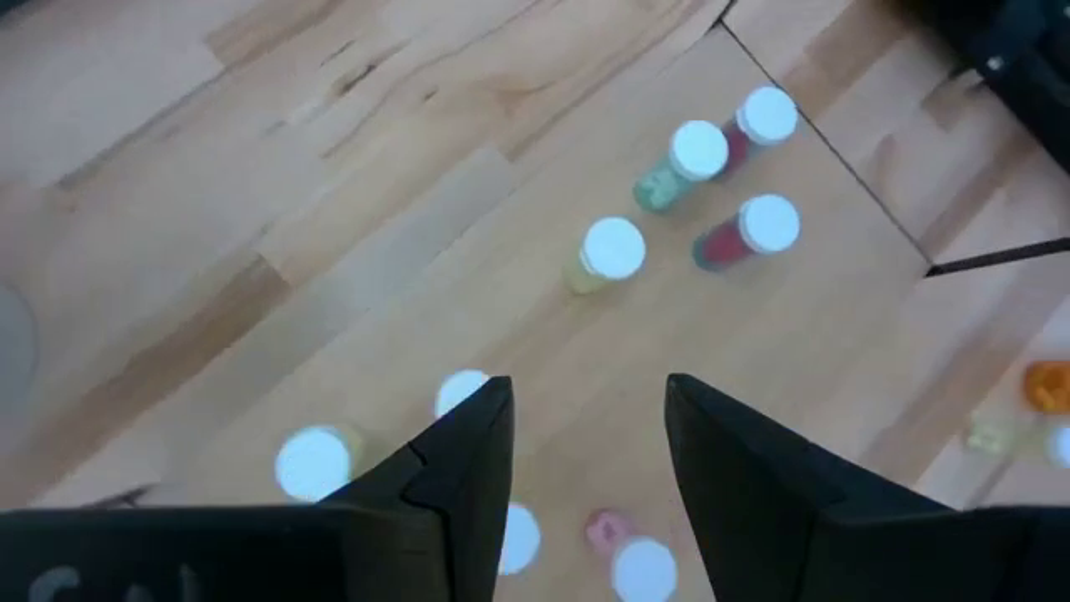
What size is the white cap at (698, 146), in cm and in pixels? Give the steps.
Actual span ≈ 2.7 cm
Edges: (698, 121), (698, 179)
Span in pixels = 179 - 121 = 58 px
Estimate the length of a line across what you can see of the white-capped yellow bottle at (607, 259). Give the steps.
Actual span ≈ 2.6 cm
Edges: (581, 244), (633, 275)
Span in pixels = sqrt((633 - 581)^2 + (275 - 244)^2) = 61 px
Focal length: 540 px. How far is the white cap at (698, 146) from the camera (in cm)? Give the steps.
Distance = focal length * actual span / span in pixels = 540 * 2.7 / 58 = 25.1 cm
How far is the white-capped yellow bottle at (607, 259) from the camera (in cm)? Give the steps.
Distance = focal length * actual span / span in pixels = 540 * 2.6 / 61 = 23.0 cm
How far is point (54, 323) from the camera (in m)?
0.290
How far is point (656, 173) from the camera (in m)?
0.272
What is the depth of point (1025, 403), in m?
0.375
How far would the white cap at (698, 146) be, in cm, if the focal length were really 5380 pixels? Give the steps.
Distance = focal length * actual span / span in pixels = 5380 * 2.7 / 58 = 250.4 cm
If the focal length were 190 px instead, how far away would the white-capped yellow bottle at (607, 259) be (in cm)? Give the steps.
Distance = focal length * actual span / span in pixels = 190 * 2.6 / 61 = 8.1 cm
